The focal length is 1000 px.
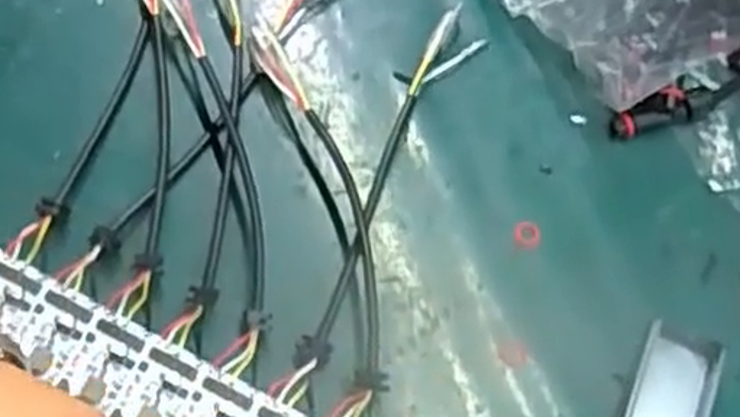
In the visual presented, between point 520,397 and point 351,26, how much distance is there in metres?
0.180

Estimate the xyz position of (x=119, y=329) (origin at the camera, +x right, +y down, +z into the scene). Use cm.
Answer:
(-10.1, 4.8, 40.0)

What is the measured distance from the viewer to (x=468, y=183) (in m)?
0.433

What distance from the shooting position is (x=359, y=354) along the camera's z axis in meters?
0.405

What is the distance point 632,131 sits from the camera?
17.60 inches

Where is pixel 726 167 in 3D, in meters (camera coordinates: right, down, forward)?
(0.152, -0.019, 0.448)

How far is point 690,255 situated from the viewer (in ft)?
1.429

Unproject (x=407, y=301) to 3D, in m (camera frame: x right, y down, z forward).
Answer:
(0.014, 0.037, 0.419)

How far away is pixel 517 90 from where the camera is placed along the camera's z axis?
0.454 meters

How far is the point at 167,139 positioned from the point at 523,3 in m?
0.177

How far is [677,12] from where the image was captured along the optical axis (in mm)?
416

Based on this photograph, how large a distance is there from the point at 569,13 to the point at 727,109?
82 mm

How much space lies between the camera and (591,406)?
1.346 feet

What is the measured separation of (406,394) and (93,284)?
0.435 feet

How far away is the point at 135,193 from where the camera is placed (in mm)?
418

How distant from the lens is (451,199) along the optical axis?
430mm
